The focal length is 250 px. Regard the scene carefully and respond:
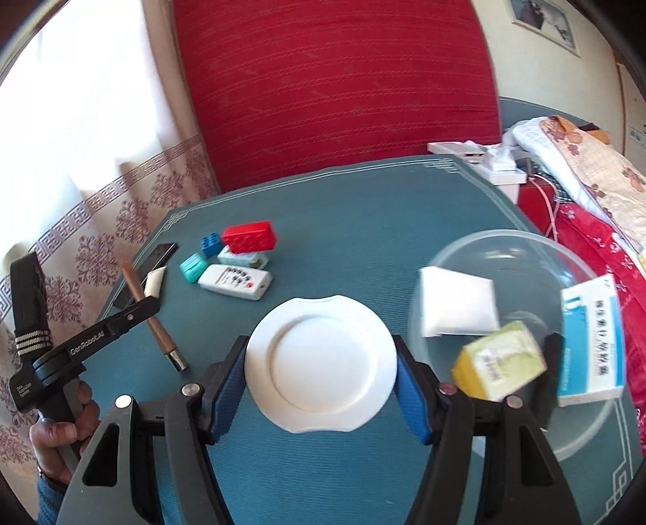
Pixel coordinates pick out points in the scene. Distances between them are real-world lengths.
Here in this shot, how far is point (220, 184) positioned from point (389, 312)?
1257 mm

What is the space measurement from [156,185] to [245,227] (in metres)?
0.655

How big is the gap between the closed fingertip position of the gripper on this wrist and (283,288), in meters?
0.162

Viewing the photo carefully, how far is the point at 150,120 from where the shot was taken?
1.925 feet

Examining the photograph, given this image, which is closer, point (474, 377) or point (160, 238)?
point (474, 377)

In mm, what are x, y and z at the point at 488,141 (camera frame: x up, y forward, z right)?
(808, 1058, 1017)

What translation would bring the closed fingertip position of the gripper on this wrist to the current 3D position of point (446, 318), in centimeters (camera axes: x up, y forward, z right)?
(0.6, 3.2, 9.2)

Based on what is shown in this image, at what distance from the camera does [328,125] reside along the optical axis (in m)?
1.046

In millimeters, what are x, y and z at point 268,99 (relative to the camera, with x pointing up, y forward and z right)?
(851, 958, -239)

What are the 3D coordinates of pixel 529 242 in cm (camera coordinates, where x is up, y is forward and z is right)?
(3.6, 19.1, 22.5)

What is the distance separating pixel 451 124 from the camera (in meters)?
1.022

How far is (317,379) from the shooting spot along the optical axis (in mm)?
95

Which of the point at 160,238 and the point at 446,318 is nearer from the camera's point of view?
the point at 446,318

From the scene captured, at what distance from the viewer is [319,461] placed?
0.144 m

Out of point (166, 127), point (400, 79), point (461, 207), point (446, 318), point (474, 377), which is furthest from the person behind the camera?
point (400, 79)

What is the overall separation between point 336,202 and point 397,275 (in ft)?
0.665

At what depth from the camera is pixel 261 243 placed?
29.5 cm

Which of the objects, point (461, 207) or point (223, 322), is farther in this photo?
point (461, 207)

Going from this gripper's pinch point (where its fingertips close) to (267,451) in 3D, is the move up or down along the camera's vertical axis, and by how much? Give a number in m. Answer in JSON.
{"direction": "down", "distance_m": 0.099}

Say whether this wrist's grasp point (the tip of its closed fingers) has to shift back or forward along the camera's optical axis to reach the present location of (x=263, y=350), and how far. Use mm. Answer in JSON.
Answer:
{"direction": "back", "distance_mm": 28}

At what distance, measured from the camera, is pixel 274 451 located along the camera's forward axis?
154 millimetres

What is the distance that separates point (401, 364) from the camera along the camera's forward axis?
0.296 ft

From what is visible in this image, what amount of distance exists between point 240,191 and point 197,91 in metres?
0.896

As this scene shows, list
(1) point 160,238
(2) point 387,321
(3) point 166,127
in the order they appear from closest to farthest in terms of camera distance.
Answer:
1. (2) point 387,321
2. (1) point 160,238
3. (3) point 166,127

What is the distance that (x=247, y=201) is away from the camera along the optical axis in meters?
0.505

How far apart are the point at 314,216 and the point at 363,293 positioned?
0.186m

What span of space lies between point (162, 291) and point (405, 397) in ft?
1.245
